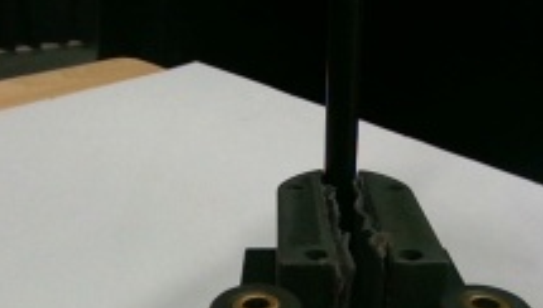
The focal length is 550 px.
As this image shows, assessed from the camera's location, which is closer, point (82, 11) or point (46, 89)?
point (46, 89)

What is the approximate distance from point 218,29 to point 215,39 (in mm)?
22

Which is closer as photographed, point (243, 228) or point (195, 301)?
point (195, 301)

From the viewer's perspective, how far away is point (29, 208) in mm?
319

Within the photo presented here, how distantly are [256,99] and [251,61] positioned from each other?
1.888 ft

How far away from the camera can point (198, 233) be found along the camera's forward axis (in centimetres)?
32.4

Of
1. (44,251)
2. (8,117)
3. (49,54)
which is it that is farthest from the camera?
(49,54)

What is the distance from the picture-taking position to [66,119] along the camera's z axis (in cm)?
43.8

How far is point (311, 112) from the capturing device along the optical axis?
55.0 cm

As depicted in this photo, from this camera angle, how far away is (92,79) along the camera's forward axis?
22.28 inches

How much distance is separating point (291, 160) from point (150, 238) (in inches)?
6.27

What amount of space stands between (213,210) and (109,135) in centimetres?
12.6

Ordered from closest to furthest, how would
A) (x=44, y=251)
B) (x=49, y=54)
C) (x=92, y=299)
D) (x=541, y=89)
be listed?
(x=92, y=299) → (x=44, y=251) → (x=541, y=89) → (x=49, y=54)

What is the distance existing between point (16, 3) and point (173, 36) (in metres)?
1.23

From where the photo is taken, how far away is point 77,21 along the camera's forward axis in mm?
2398

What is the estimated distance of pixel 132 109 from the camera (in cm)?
47.9

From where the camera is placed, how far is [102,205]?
1.098 ft

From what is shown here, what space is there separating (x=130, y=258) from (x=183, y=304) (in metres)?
0.04

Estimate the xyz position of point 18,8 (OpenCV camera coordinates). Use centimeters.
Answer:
(-97.8, -55.8, 220.4)

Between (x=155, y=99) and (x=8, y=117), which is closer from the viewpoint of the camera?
(x=8, y=117)

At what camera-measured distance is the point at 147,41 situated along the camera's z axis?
1345mm

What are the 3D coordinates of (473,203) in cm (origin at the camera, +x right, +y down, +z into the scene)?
(16.0, 3.9, 42.8)

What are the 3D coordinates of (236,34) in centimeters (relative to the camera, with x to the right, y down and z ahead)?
(-7.0, -23.9, 113.2)
